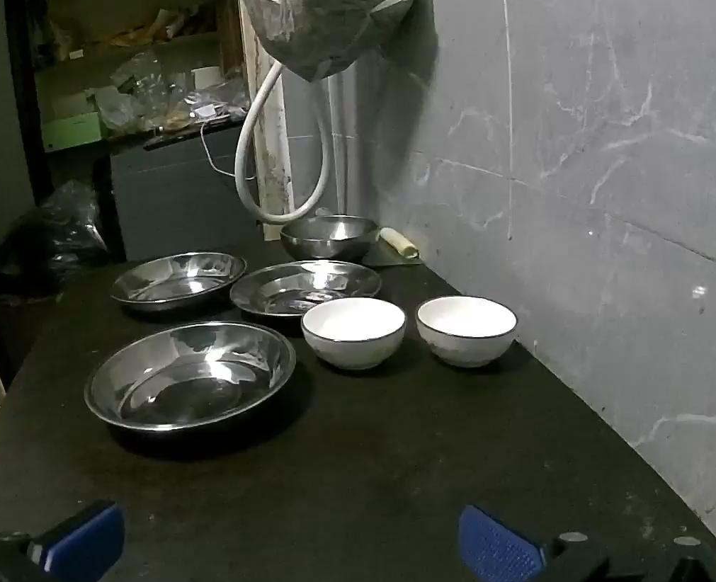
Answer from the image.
Is the surface at (630, 465) farther from the camera than the surface at (550, 337)?
Answer:
no
how far away is the surface at (205, 380) from the camera in this shot
Report lengths in mm.
Answer:
approximately 403 millimetres
For the log: distance between the surface at (222, 395) and the surface at (105, 377)? Report lengths in mm.
Answer:
approximately 98 millimetres
Report the depth value at the surface at (222, 395). Report lengths in mm.
Answer:
approximately 381 millimetres
